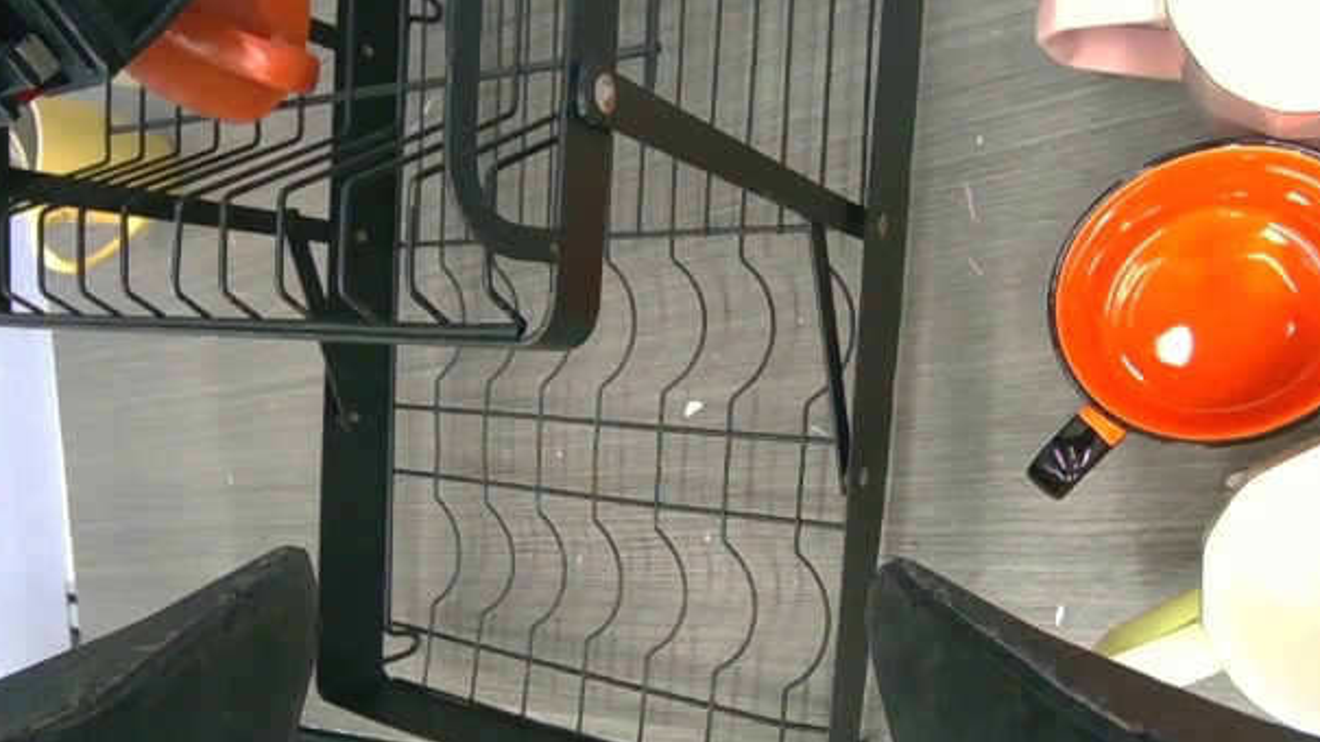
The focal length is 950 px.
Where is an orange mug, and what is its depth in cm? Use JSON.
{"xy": [1227, 280], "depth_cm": 33.3}
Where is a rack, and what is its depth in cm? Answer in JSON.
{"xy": [590, 171], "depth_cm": 20.3}
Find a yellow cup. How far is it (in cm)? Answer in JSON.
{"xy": [64, 145], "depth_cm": 36.2}
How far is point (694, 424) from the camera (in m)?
0.436
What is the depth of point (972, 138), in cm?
38.3
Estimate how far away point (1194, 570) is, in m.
0.351
